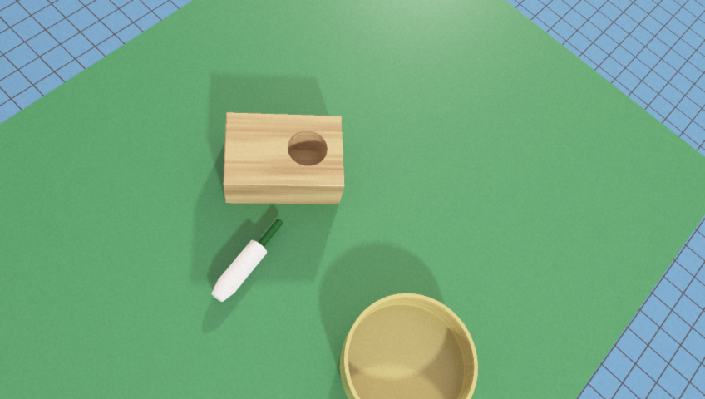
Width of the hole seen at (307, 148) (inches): 0.8
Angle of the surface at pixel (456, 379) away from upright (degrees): 90
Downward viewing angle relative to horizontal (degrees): 65
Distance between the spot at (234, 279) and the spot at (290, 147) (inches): 3.1
